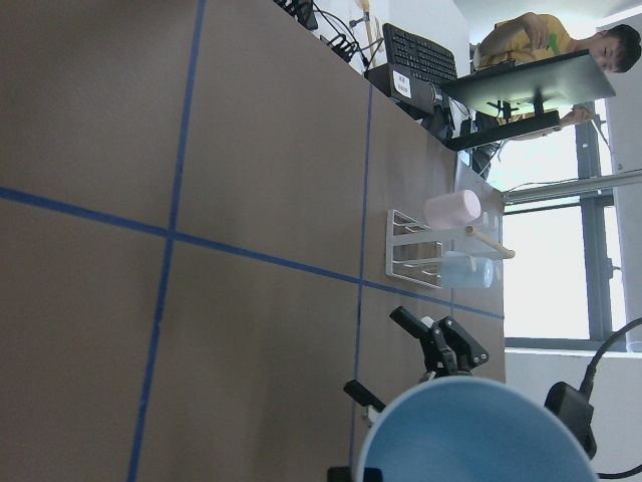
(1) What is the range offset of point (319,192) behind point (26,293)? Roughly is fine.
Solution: Estimated 35 centimeters.
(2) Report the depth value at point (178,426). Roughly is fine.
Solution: 52 centimeters, roughly.
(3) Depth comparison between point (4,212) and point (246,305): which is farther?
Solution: Point (246,305) is deeper.
